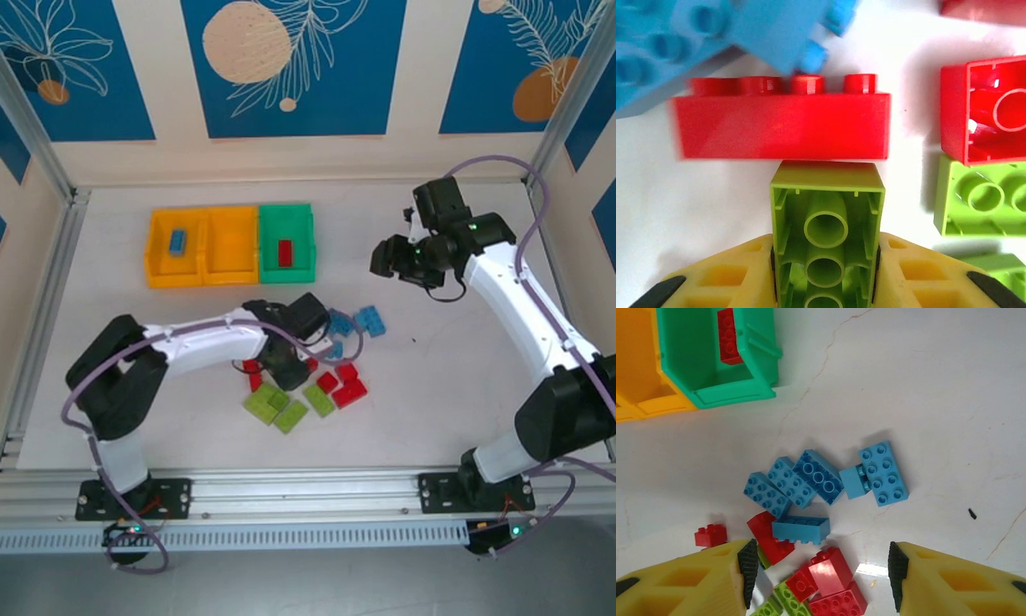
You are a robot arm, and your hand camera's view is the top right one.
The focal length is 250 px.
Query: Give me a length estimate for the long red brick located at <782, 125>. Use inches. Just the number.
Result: 2.4
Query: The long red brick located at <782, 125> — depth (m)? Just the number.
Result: 0.071
